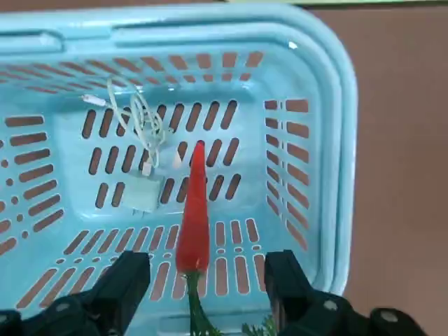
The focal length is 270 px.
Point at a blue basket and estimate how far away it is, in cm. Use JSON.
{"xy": [337, 140], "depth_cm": 17.4}
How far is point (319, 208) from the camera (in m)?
0.198
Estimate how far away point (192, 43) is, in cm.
16.3
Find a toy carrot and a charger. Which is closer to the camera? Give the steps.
Toy carrot: pixel (194, 217), depth ≈ 27.7 cm
Charger: pixel (143, 195), depth ≈ 33.7 cm
Depths: 27.7 < 33.7
Answer: toy carrot
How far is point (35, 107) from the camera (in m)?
0.301
